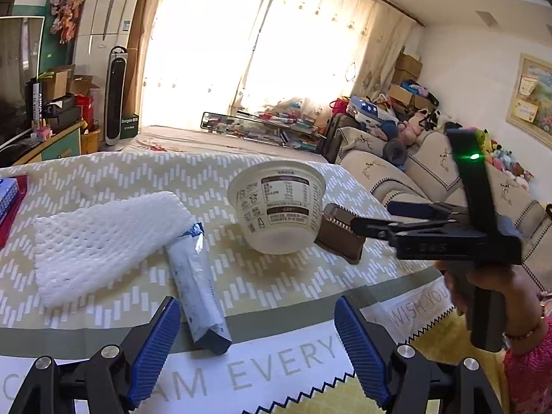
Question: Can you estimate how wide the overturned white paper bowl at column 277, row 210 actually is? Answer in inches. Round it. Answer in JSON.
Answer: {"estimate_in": 3}

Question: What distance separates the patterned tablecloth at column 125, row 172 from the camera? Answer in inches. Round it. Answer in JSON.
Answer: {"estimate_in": 10}

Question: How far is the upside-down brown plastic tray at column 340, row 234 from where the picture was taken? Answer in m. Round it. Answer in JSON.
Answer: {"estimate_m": 0.26}

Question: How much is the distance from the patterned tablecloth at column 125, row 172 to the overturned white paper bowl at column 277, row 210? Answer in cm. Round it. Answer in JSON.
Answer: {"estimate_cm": 19}

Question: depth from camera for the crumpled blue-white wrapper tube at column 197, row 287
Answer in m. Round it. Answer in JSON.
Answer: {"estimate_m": 0.15}

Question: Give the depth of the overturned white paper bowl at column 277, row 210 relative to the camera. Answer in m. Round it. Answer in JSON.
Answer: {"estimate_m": 0.19}

